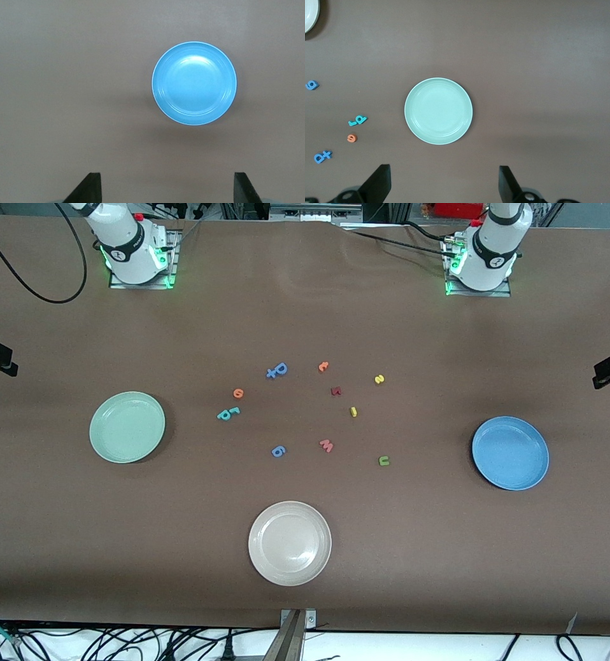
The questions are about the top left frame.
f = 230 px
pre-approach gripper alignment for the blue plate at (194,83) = Right: 0.04 meters; up: 0.05 meters.
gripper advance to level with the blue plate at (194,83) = 0.38 meters.
